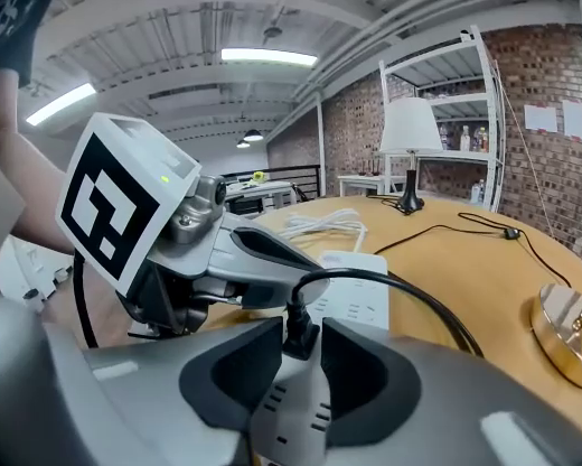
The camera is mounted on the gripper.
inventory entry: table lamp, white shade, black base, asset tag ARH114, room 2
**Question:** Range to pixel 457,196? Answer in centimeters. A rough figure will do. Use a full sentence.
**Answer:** In this image, the depth of pixel 457,196 is roughly 117 centimeters.

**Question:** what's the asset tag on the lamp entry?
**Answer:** ARH114

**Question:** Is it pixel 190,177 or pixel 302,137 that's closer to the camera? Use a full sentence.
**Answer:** Comparing pixel 190,177 and pixel 302,137, the smaller distance from the camera belongs to pixel 190,177.

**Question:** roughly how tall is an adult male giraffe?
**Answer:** an adult male giraffe is usually about 5 to 5.5 metres tall.

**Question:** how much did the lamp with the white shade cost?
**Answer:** can't tell from the photo

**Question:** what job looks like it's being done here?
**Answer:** plugging a cord into a power strip

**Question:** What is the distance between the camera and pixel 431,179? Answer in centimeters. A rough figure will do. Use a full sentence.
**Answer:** Pixel 431,179 has a depth from the camera of 140 centimeters.

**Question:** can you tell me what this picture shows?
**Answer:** a gripper holds a black plug over a white power strip on a round wooden table, with a lamp, some cables and a brick wall with shelves behind.

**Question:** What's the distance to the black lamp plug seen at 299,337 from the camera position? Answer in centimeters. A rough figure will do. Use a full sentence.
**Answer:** From where the picture was taken, the black lamp plug seen at 299,337 is about 9 centimeters away.

